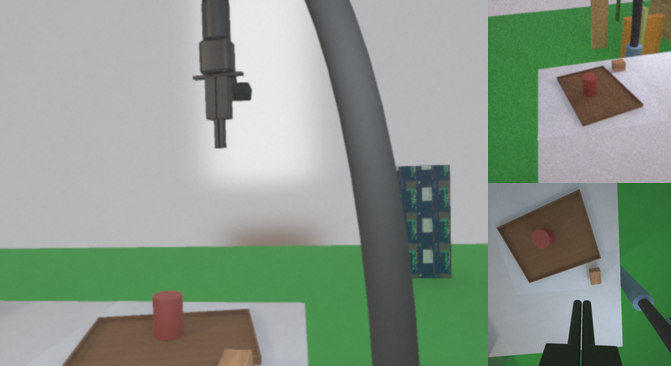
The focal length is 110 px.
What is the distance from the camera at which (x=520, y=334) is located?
631mm

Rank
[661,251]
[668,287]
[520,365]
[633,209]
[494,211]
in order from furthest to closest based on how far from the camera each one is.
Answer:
[520,365], [668,287], [661,251], [633,209], [494,211]

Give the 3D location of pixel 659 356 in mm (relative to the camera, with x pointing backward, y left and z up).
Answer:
(-1659, -1158, -1186)

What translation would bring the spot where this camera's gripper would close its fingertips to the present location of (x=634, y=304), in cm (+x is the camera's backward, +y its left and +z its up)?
(-39.2, -24.1, -9.9)

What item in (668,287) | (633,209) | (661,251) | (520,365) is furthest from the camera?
(520,365)

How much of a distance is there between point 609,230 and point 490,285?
1.845ft

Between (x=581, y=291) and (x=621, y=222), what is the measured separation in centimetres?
81.3

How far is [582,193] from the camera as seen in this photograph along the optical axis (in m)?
0.373

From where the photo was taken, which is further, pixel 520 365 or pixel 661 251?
pixel 520 365

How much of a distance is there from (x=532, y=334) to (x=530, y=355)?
1.526 meters

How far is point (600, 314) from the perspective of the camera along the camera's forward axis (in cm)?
56.0

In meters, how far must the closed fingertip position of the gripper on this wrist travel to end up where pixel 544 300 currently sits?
0.465

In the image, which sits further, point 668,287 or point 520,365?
point 520,365

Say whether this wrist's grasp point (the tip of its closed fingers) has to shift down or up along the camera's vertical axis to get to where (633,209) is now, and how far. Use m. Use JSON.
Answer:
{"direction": "up", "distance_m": 0.587}

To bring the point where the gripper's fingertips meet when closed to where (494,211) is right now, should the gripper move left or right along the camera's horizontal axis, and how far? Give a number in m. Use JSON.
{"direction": "left", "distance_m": 0.300}

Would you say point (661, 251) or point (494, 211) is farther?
point (661, 251)

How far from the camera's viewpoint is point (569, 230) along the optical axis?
1.360 ft

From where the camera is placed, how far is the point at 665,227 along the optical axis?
39.90 inches

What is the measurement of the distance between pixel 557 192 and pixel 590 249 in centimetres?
21.6

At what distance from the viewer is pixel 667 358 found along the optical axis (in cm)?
166.9

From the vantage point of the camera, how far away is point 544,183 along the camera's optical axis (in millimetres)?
366

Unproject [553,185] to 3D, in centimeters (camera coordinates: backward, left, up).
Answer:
(-36.7, 8.3, 28.6)

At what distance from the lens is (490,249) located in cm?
45.4

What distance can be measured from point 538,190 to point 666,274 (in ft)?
4.383

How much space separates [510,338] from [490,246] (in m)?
0.511

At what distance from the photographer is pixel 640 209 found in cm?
96.7

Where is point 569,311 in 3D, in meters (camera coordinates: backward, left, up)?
(-0.559, 0.047, -0.181)
